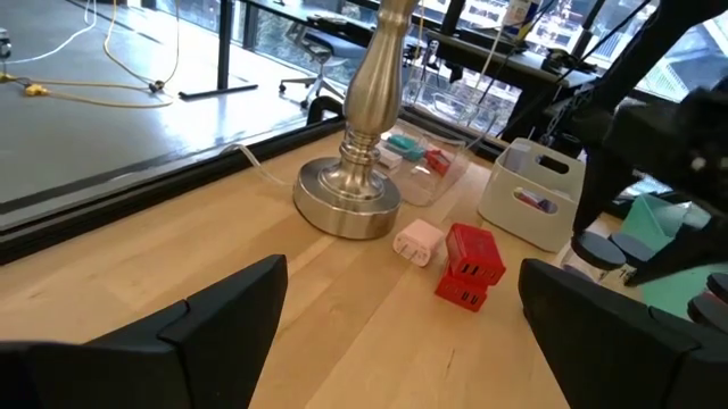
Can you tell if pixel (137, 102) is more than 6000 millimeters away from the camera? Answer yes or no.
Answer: No.
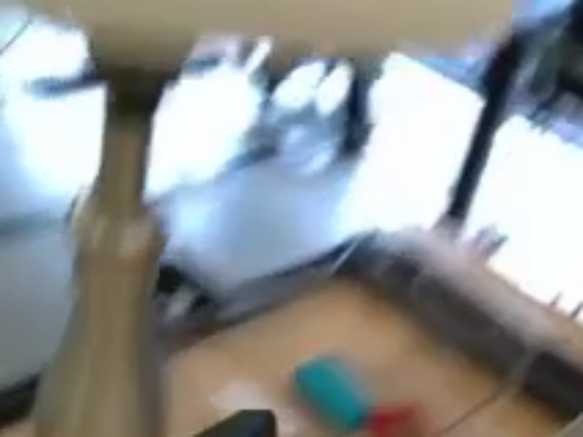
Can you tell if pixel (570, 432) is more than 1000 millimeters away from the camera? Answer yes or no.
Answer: No.
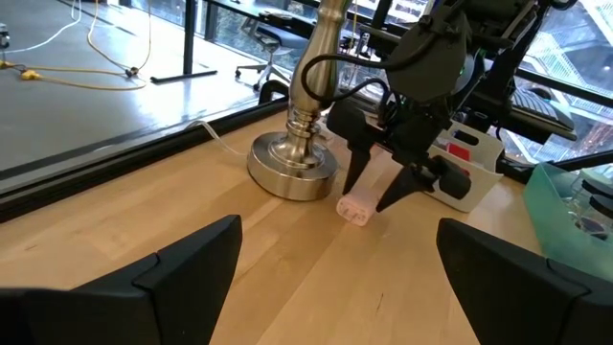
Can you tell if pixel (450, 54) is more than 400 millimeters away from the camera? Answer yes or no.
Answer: No.
